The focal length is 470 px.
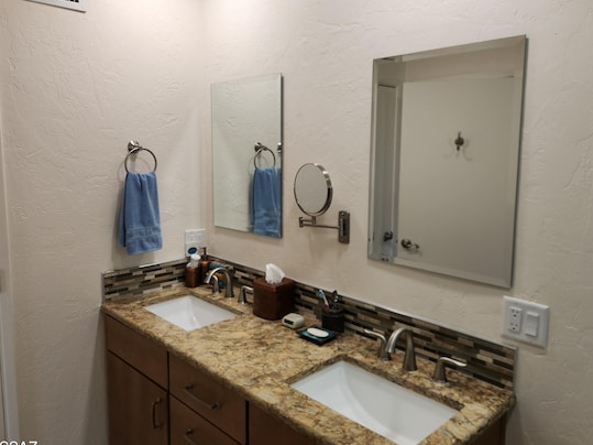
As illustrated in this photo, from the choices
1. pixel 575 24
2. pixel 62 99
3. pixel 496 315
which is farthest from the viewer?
pixel 62 99

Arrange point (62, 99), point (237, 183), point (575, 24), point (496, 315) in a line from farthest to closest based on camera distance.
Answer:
point (237, 183) > point (62, 99) > point (496, 315) > point (575, 24)

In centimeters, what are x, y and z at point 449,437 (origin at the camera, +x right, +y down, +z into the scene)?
(38, 53, 119)

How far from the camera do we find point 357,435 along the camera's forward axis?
119cm

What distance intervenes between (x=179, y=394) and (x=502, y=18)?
162 centimetres

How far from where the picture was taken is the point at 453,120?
146 cm

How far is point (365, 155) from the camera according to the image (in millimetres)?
1695

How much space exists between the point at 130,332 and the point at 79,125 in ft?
2.97

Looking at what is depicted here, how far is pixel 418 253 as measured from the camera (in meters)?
1.60

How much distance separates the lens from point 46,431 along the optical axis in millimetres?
2025

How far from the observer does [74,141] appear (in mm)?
1948

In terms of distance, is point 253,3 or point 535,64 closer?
point 535,64

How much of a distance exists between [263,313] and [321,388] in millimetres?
483

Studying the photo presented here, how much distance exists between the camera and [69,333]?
80.5 inches

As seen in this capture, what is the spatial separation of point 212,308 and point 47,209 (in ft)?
2.74

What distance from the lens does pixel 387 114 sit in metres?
1.62

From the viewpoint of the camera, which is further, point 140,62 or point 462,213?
point 140,62

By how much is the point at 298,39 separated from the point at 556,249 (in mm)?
1217

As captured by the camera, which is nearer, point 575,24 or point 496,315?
point 575,24

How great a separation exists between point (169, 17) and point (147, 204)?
0.90 meters

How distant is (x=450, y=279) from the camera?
152 cm

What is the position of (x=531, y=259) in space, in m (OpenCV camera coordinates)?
(0.67, 0.10, 1.35)

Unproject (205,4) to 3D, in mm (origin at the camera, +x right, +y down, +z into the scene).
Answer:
(-452, -1075, 2261)
